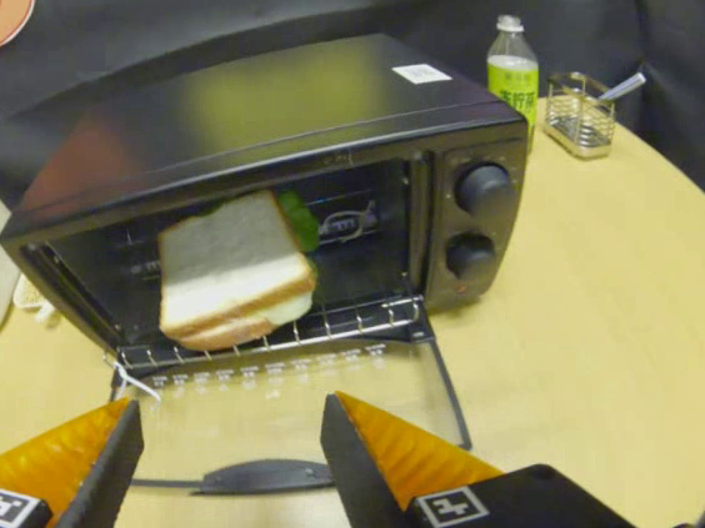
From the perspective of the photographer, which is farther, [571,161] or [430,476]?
[571,161]

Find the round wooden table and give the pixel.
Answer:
[625,341]

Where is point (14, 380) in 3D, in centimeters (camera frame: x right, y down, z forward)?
(-34.0, 15.2, 29.3)

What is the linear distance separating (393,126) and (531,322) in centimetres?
22.1

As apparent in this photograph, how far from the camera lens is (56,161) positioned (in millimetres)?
227

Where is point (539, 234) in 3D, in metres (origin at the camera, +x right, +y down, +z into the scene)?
(0.196, -0.031, 0.380)

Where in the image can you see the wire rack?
(350, 322)

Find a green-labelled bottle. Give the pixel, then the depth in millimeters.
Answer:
(513, 76), 379 millimeters

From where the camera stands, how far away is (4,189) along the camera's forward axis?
1.775ft

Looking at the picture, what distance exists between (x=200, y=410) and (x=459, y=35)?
765 mm

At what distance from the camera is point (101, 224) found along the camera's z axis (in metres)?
0.187

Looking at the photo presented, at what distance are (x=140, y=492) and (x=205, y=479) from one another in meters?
0.056

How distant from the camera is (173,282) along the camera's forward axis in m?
0.248

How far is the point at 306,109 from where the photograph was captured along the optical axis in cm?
22.9

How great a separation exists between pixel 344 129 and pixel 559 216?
0.300 m

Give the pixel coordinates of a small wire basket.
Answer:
(578, 116)

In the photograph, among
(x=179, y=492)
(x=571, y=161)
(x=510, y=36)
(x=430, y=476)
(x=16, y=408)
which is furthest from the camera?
(x=571, y=161)

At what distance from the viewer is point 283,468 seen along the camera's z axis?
24.6cm

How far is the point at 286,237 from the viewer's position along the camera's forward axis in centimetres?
26.2

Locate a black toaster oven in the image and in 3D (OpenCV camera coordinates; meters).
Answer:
[288, 129], at (-0.033, -0.087, 0.213)

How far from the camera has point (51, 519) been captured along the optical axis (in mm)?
51

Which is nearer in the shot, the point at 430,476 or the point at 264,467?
the point at 430,476
